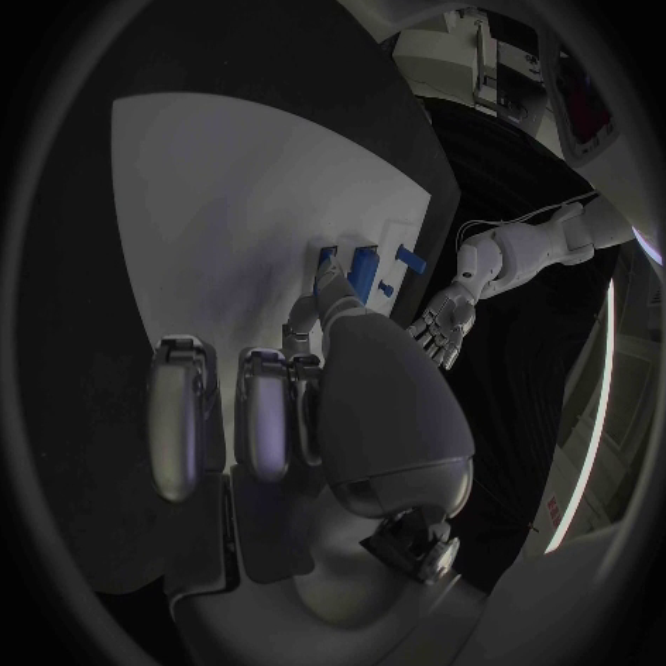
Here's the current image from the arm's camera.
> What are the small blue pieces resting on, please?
A flat, pale board
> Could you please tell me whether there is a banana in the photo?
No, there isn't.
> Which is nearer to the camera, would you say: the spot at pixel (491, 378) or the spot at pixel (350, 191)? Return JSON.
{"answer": "spot at pixel (350, 191)"}
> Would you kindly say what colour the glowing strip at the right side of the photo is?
White
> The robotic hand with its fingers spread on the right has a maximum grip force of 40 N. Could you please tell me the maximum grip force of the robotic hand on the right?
Its maximum grip force is 40 N.
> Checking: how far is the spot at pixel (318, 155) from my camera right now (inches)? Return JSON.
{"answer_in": 4.8}
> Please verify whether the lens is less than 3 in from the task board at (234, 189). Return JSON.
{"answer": false}
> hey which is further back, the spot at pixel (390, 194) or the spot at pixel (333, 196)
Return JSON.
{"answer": "spot at pixel (390, 194)"}
